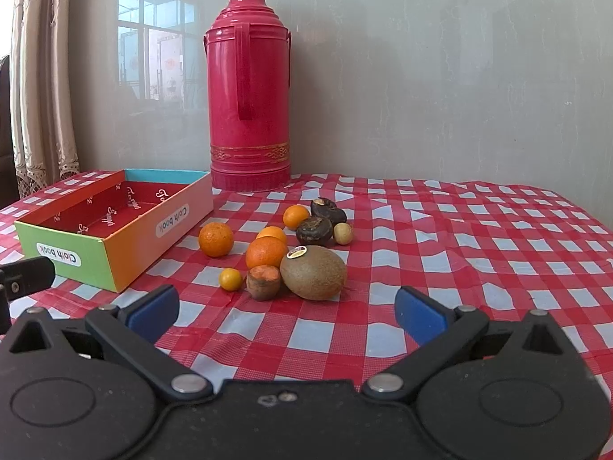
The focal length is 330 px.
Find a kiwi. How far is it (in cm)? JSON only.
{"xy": [312, 270], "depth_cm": 25.9}
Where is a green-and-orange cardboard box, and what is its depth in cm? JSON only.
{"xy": [123, 213], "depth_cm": 45.5}
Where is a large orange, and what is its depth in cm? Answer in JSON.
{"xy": [295, 213], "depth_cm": 39.7}
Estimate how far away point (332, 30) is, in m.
0.572
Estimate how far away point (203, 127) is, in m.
0.692
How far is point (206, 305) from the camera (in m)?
0.265
